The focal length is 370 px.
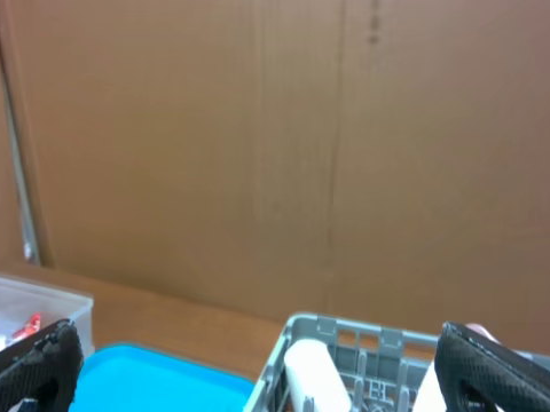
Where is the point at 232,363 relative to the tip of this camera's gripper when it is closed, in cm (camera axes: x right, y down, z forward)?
(-6.8, 22.9, 52.5)

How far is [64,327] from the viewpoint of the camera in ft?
0.283

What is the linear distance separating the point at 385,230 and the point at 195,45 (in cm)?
47.9

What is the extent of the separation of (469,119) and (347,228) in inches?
9.84

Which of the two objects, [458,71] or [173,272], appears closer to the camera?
[458,71]

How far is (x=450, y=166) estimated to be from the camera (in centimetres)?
57.2

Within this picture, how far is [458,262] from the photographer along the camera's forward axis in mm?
601

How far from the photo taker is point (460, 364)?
86 millimetres

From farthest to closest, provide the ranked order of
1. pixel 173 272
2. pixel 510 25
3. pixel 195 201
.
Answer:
pixel 173 272 > pixel 195 201 > pixel 510 25

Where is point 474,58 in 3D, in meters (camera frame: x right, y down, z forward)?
(0.278, -0.206, 0.527)

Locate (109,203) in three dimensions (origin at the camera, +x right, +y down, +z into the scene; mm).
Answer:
(-396, -7, 869)

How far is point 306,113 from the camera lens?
2.078 feet

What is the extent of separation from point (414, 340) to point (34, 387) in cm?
54.2

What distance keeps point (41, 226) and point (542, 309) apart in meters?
1.142

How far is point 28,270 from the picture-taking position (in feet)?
3.163

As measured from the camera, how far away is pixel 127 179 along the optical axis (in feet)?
2.706

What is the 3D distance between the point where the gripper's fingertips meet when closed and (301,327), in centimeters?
51.1

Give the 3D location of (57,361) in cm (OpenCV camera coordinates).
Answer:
(-5.0, 3.6, 8.2)

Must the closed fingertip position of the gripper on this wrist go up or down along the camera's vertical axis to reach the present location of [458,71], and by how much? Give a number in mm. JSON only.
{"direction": "up", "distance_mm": 226}

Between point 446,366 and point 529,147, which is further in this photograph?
point 529,147

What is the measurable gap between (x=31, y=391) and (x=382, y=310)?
0.659 m

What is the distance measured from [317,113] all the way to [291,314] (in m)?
0.389

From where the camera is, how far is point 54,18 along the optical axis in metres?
0.803

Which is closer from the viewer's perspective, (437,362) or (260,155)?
(437,362)

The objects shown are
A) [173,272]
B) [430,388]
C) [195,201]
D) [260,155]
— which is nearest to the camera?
[430,388]

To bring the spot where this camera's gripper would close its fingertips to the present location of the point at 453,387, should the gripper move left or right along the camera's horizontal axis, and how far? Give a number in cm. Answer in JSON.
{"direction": "right", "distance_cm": 4.7}

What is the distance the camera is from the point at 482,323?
0.608 metres
